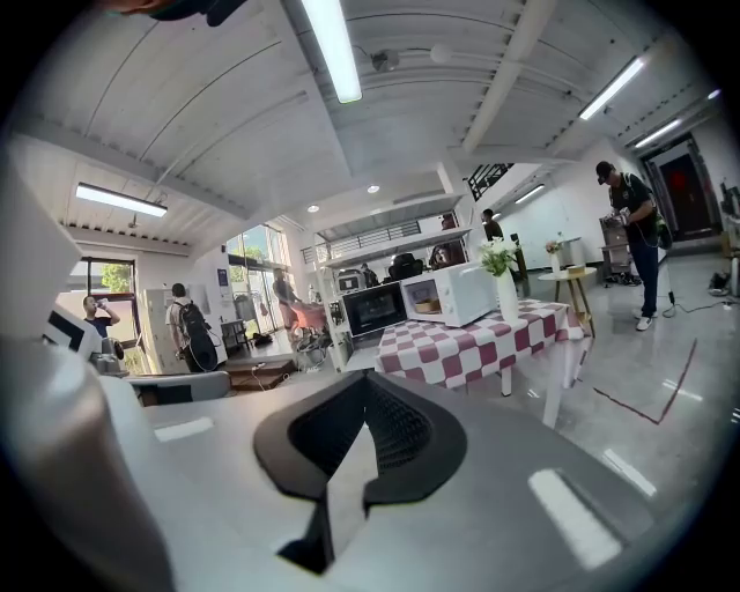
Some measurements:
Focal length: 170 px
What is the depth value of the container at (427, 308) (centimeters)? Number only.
89.6

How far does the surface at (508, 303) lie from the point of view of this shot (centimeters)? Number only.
56.3

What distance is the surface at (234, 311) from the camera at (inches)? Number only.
156.1

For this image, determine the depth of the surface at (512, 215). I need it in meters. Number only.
3.929

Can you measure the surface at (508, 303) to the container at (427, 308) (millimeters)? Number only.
403

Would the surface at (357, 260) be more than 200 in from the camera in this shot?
No.

